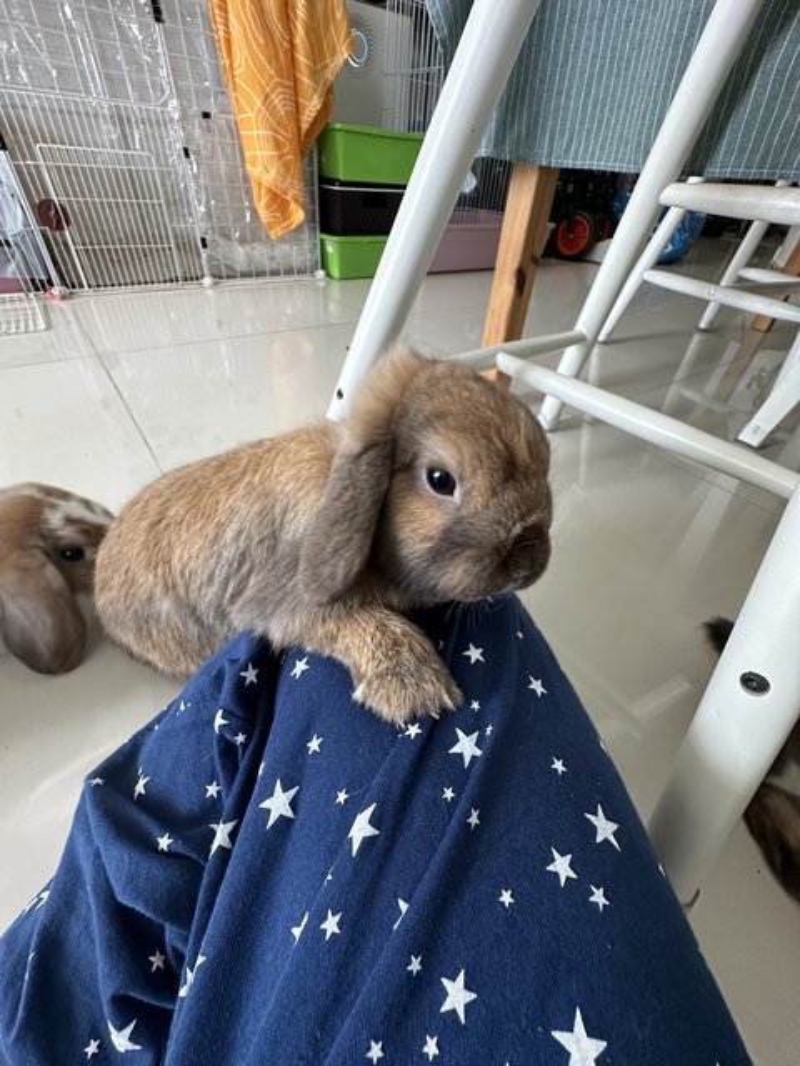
Estimate the distance between the camera and the brown rabbit near (339,535). [centimeters] Reply in plain English.
=> Looks like 22.1 cm.
